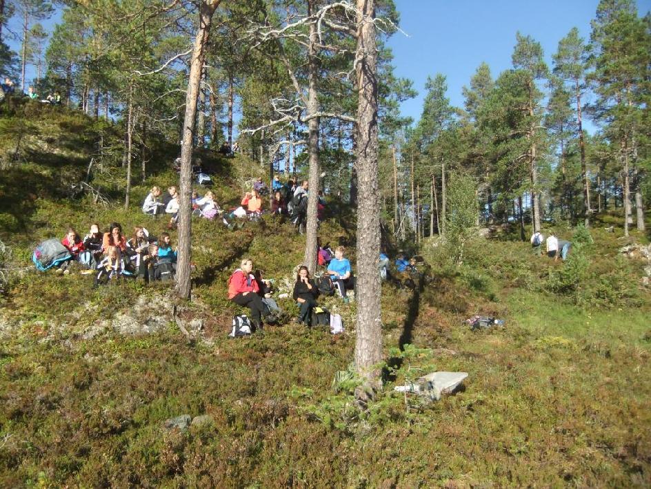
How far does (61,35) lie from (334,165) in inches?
930

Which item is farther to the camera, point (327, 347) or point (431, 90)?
point (431, 90)

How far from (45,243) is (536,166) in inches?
1198

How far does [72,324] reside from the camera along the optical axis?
8.27m

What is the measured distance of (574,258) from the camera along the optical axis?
1443 cm

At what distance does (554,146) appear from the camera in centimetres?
2683

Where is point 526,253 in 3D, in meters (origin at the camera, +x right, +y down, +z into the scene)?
(11.35, 0.49, 20.72)

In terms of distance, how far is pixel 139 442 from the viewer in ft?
16.1

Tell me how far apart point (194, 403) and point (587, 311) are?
1378 centimetres

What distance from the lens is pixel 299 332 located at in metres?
9.48

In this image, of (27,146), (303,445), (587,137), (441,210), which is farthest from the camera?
(441,210)

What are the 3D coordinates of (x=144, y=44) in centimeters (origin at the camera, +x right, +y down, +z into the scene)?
(-521, -574, 1055)

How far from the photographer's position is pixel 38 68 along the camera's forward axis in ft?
141

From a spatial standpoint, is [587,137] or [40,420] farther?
[587,137]

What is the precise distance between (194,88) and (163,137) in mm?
14132

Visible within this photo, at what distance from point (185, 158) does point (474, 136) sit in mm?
31566

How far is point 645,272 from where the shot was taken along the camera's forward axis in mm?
17469

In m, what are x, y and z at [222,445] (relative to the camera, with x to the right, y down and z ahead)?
(-1.36, 2.65, 4.83)

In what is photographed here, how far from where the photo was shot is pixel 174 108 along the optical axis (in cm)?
1736

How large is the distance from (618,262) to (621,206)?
42559 mm

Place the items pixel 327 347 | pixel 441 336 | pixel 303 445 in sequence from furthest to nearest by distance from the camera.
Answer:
pixel 441 336 → pixel 327 347 → pixel 303 445

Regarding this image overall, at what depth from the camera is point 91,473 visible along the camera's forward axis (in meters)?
4.25
